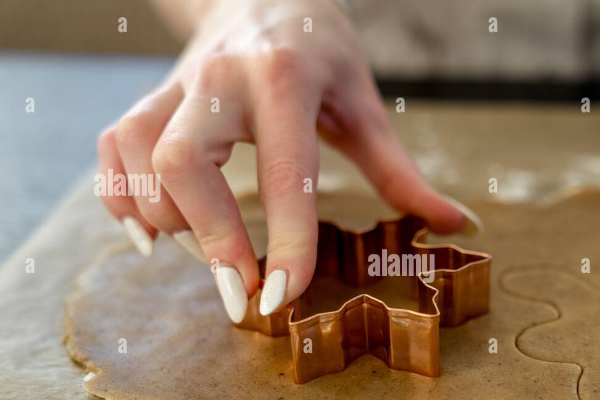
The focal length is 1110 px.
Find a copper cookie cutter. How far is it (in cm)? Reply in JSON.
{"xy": [371, 312], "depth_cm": 31.7}
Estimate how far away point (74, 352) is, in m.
0.34
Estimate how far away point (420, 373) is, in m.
0.32
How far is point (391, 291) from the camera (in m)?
0.36
